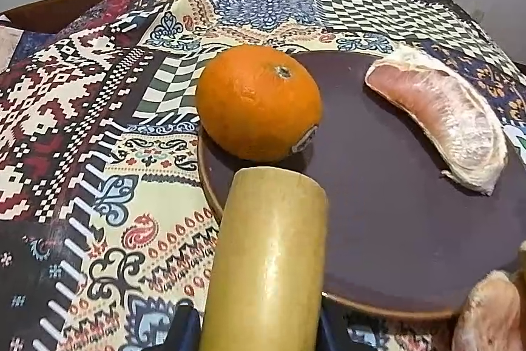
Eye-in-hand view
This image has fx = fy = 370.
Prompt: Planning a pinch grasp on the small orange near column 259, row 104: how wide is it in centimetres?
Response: roughly 5.9 cm

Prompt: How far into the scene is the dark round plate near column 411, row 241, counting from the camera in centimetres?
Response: roughly 16.8 cm

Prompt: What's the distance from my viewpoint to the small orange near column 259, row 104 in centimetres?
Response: roughly 15.7 cm

